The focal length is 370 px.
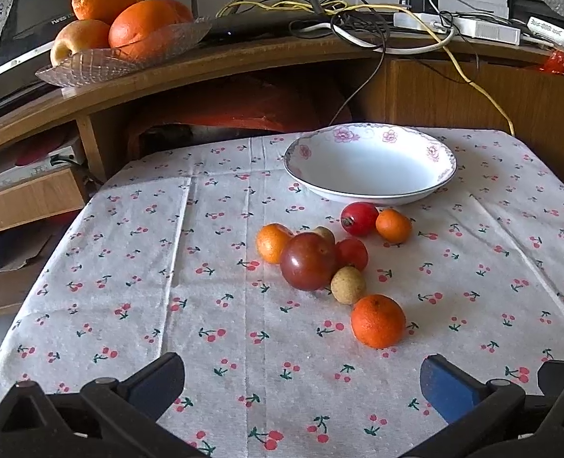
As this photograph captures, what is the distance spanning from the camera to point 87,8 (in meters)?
0.35

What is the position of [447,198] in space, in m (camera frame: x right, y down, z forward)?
(0.171, -0.035, 0.354)

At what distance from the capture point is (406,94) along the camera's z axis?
0.46 m

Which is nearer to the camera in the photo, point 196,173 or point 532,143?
point 196,173

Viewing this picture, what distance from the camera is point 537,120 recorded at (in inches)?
18.84

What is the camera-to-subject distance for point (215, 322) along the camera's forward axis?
247 millimetres

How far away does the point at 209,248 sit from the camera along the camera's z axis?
32.0 cm

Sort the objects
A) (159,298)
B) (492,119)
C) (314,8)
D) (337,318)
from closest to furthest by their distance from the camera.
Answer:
(337,318)
(159,298)
(492,119)
(314,8)

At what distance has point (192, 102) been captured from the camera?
516 millimetres

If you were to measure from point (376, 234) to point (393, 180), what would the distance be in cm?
9.4

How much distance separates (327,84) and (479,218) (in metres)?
0.43

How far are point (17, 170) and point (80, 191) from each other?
0.422ft

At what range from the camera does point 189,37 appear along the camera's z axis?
1.266ft

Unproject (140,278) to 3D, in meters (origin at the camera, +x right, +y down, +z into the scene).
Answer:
(-0.119, 0.039, 0.290)

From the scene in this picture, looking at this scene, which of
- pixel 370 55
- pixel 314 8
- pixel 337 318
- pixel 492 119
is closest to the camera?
pixel 337 318

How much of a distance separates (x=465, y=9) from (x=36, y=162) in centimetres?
77.5

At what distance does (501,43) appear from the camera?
49.3cm

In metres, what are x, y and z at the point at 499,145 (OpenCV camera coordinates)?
(0.295, -0.123, 0.432)

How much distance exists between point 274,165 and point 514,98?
1.271 ft

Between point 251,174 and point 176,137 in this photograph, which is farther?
point 176,137

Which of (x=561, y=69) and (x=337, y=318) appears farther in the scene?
(x=561, y=69)

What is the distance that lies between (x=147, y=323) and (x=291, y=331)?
0.11 metres

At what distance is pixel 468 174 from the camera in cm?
38.8
